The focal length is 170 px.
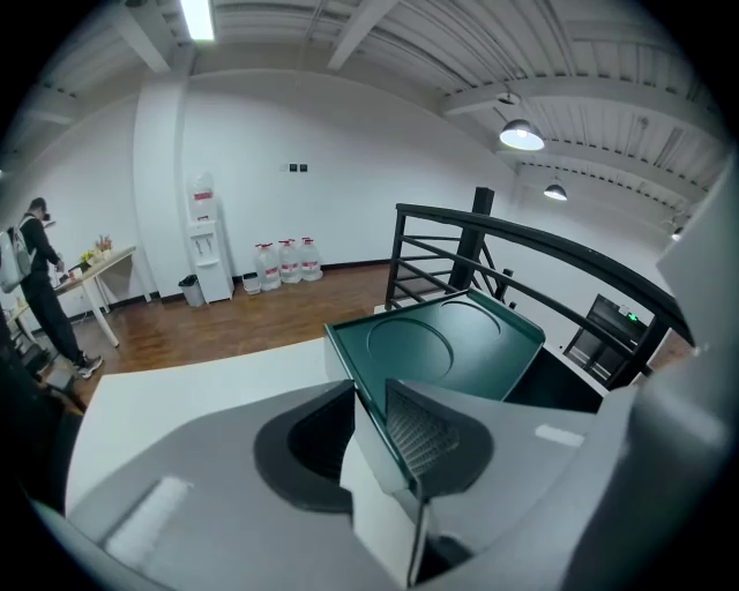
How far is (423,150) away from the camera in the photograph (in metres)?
2.11

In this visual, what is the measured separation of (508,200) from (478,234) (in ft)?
11.49

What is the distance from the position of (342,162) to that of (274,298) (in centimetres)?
178.8

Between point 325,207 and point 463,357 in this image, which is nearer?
point 463,357

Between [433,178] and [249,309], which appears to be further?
[433,178]

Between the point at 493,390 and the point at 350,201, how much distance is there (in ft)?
7.76

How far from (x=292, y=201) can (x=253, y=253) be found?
0.77m

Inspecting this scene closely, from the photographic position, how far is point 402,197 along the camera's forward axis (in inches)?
91.55

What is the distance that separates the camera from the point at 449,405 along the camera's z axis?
65 mm

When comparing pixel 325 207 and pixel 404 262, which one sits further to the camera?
pixel 325 207

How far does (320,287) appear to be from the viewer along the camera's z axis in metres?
1.95

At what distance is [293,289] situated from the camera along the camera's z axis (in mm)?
1876

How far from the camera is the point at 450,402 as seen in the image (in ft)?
0.22

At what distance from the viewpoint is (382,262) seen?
266.5 cm

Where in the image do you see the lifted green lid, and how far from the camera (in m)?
(445, 346), 0.158 m

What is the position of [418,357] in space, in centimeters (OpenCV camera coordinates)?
(4.3, 5.5, 14.6)

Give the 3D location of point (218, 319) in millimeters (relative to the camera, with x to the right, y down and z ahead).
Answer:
(-1417, 228, 1327)

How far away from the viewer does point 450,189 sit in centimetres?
258.8
